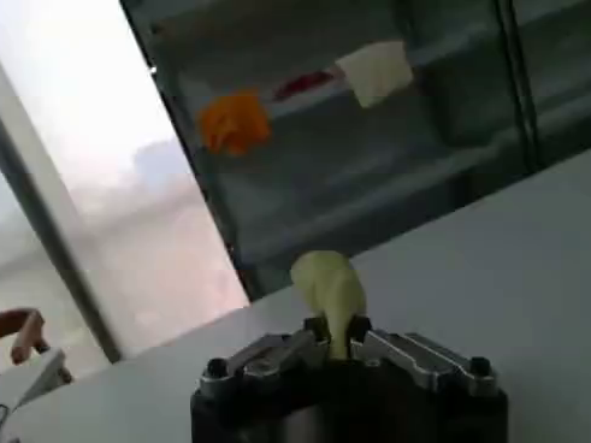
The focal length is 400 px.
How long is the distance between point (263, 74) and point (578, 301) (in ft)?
4.409

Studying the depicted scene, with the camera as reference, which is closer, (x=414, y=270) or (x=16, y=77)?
(x=414, y=270)

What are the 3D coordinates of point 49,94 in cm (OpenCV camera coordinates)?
(-94.3, -48.8, 156.4)

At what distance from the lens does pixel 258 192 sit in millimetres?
1531

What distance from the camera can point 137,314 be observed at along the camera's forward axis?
1.772 m

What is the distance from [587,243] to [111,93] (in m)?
1.647

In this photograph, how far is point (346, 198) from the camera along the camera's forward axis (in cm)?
133.8

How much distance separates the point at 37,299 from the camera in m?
1.710

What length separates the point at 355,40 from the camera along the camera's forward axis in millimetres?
1530

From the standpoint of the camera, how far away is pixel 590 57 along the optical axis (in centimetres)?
173.1

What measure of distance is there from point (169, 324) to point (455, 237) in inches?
59.87

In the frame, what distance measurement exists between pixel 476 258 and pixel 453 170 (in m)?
0.824

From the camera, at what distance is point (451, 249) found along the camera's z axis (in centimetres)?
55.5

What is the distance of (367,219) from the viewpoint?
160.0 centimetres

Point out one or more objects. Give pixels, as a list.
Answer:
- rounded green tuft (331, 293)

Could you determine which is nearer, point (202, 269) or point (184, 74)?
point (184, 74)

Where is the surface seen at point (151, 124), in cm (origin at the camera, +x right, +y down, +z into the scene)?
(-57.9, -38.9, 162.4)
